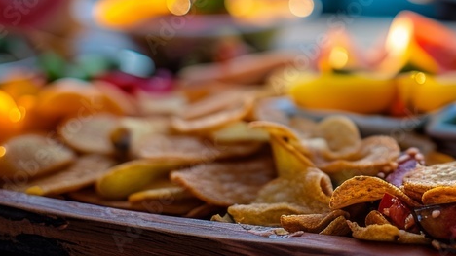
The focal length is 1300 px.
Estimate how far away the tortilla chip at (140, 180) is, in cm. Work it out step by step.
Opposite edges: (101, 197), (181, 161)
Real span ≈ 3.6 cm
Apparent span = sqrt((181 - 101)^2 + (197 - 161)^2) = 88 px
Depth = focal length * real span / apparent span = 1300 * 3.6 / 88 = 53.2 cm
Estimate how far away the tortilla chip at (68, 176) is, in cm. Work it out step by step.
Opposite edges: (5, 186), (116, 163)
Real span ≈ 4.8 cm
Apparent span = sqrt((116 - 5)^2 + (186 - 163)^2) = 113 px
Depth = focal length * real span / apparent span = 1300 * 4.8 / 113 = 55.2 cm
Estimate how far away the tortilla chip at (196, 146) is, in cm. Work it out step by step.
Opposite edges: (131, 140), (258, 150)
Real span ≈ 5.5 cm
Apparent span = sqrt((258 - 131)^2 + (150 - 140)^2) = 127 px
Depth = focal length * real span / apparent span = 1300 * 5.5 / 127 = 56.3 cm
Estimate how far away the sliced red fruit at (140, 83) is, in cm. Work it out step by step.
Opposite edges: (97, 80), (175, 80)
Real span ≈ 4.4 cm
Apparent span = 175 - 97 = 78 px
Depth = focal length * real span / apparent span = 1300 * 4.4 / 78 = 73.3 cm
